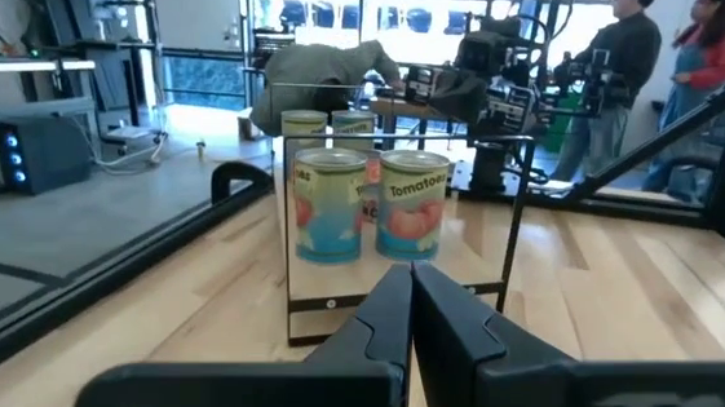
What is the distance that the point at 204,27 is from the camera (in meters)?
4.111

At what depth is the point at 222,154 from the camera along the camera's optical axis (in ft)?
12.461

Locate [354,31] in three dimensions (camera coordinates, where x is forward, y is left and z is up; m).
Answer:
(3.755, 0.068, 1.537)

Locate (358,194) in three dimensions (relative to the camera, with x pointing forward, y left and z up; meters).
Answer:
(0.397, 0.003, 0.008)

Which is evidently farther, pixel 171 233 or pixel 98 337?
pixel 171 233

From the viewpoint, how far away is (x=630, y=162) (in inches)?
25.46

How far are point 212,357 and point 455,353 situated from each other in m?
0.319

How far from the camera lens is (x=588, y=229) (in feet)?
2.068

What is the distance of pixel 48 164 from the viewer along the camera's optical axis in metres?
2.830

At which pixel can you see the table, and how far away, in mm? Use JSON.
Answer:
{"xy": [624, 281], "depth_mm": 487}

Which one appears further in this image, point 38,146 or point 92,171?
point 92,171

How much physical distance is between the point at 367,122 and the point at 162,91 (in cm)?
440.0

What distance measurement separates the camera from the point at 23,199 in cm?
268.9

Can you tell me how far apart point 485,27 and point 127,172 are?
3.348 m

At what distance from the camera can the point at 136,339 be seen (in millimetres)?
354

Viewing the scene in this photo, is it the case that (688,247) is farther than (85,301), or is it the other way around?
(688,247)

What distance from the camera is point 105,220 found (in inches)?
96.72

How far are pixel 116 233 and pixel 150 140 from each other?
5.830ft
